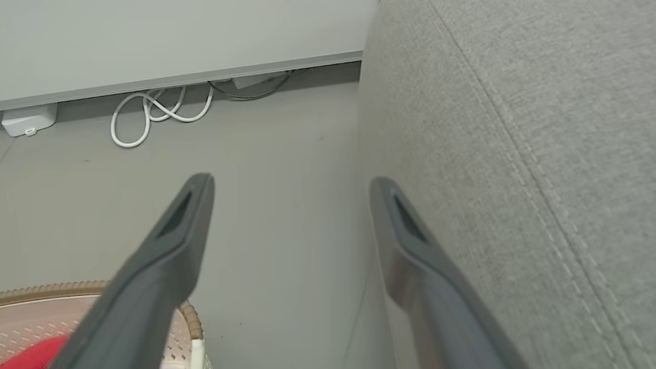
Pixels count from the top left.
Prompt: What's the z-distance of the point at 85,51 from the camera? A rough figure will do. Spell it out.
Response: Twenty-four inches.

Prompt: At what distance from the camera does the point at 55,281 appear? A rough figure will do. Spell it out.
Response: Twenty inches.

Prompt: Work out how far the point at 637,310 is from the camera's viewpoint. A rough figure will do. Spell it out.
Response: Five inches.

